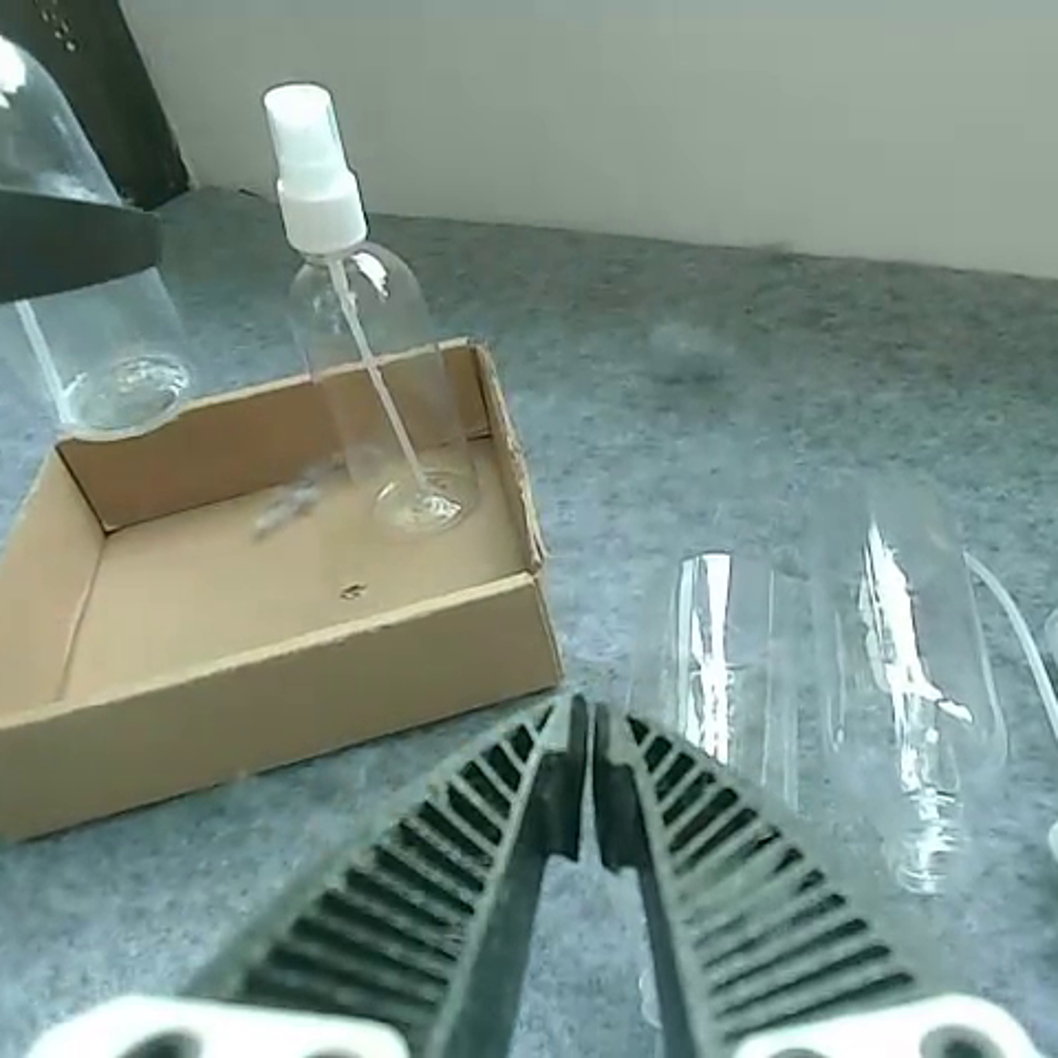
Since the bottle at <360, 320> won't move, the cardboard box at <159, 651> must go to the right in the image to meet it.
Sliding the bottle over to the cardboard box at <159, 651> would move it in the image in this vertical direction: down.
